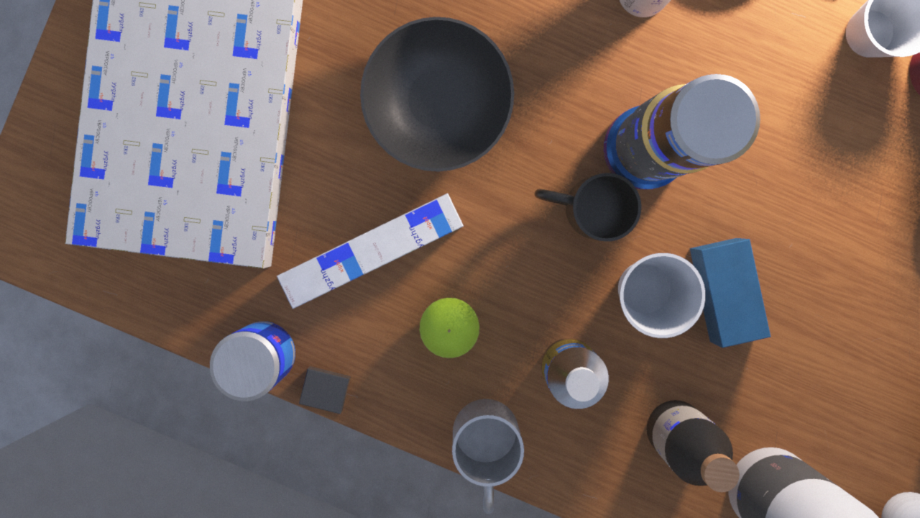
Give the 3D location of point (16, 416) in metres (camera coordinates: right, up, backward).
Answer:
(-0.800, -0.283, -2.237)

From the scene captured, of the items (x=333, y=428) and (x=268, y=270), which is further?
(x=333, y=428)

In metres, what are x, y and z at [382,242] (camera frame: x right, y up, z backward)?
(-0.077, 0.016, -1.243)

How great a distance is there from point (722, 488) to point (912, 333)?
35.5 cm

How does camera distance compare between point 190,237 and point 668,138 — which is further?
point 190,237

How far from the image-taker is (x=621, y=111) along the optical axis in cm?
128.4

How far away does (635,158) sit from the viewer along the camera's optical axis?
3.661 feet

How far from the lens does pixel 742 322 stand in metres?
1.23

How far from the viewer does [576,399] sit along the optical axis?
114.4 cm

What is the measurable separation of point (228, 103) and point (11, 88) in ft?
3.78

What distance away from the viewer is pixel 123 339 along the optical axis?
223.2cm

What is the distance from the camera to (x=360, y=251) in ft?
4.08

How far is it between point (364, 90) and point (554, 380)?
13.45 inches

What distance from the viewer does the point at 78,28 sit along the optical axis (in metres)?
1.28

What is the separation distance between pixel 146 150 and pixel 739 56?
0.61m

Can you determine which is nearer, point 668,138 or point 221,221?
point 668,138

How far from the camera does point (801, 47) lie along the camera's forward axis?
128.1 centimetres
